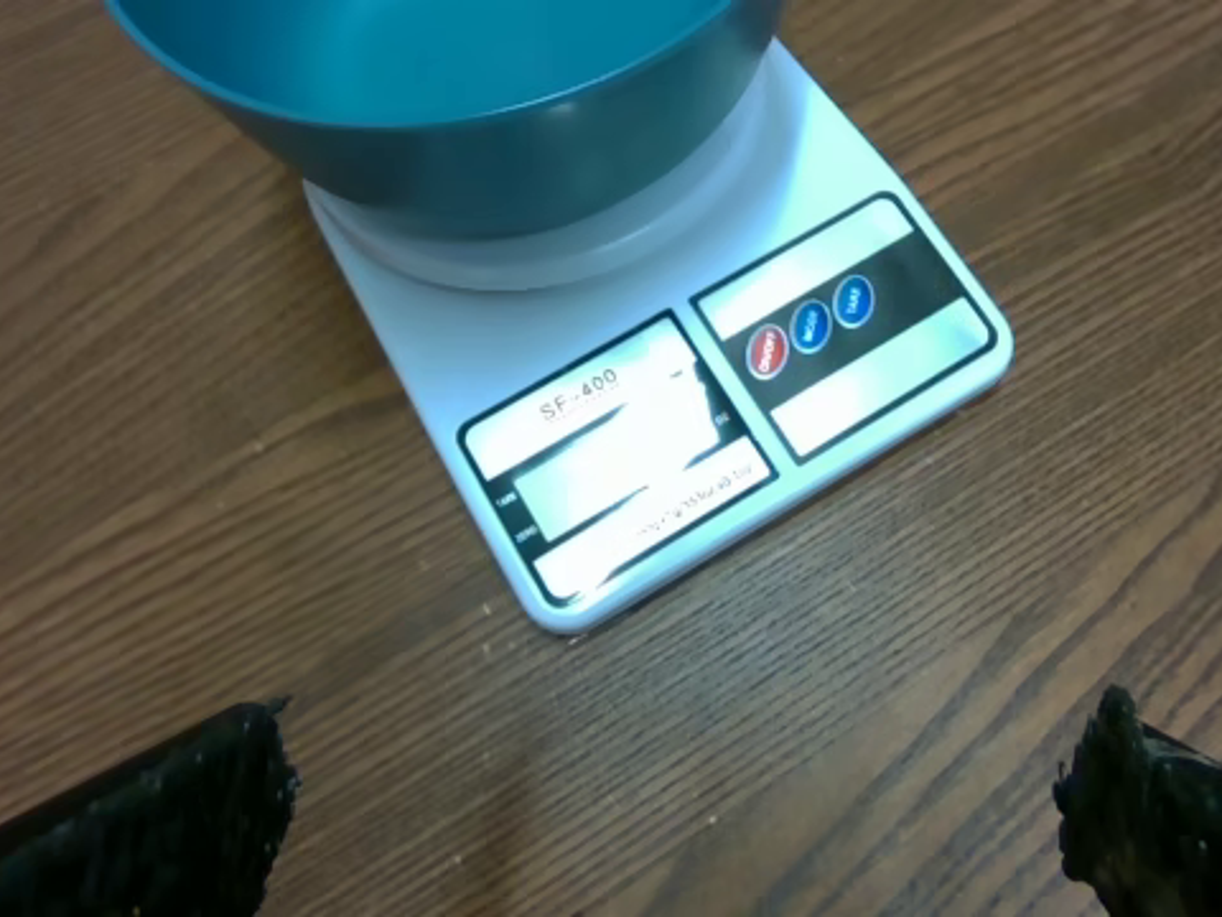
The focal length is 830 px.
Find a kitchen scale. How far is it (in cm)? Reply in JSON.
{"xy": [670, 357], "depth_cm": 22.5}
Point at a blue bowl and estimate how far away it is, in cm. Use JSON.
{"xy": [482, 115], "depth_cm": 15.2}
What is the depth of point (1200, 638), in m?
0.211
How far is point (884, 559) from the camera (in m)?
0.222
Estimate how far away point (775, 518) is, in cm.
22.7
